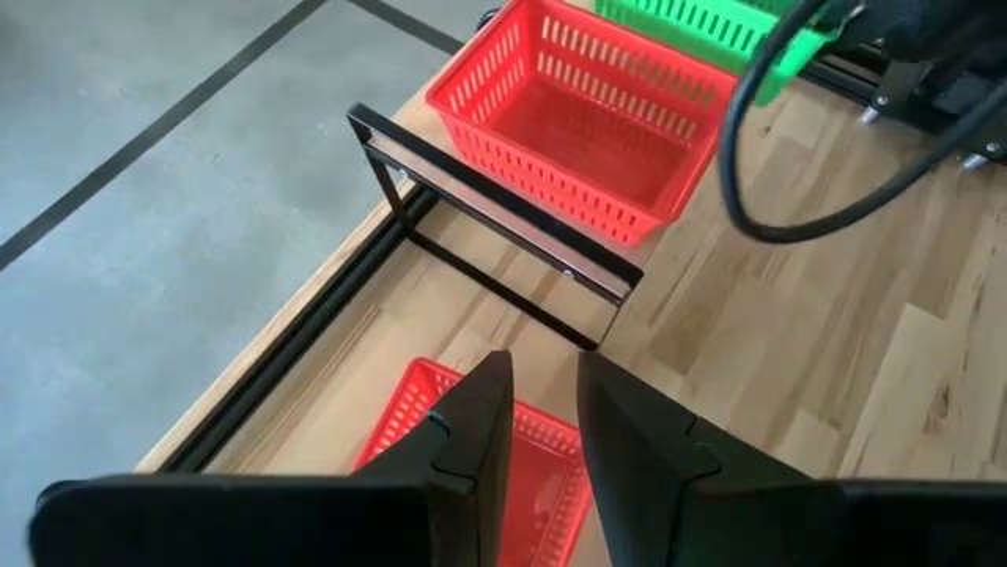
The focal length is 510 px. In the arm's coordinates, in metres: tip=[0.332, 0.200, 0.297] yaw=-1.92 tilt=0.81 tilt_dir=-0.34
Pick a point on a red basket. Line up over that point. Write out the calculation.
Red basket: at (546, 479)
Going straight down, the gripper lands at: (527, 493)
Offset right in the image: about 0.014 m
Offset up in the image: about 0.011 m
Image right, in the arm's axes = (cos(yaw), sin(yaw)) = (cos(-1.92), sin(-1.92)) = (-0.342, -0.940)
Image up, in the arm's axes = (-sin(yaw), cos(yaw)) = (0.940, -0.342)
Move = offset right * image right + offset up * image up = 0.014 * (-0.342, -0.940) + 0.011 * (0.940, -0.342) = (0.006, -0.017) m
New position = tip + move = (0.332, 0.200) + (0.006, -0.017) = (0.338, 0.183) m
Distance to move = sqrt(0.006^2 + (-0.017)^2) = 0.018 m
Lined up before the move (within 0.02 m)? 0.018 < 0.02, so yes
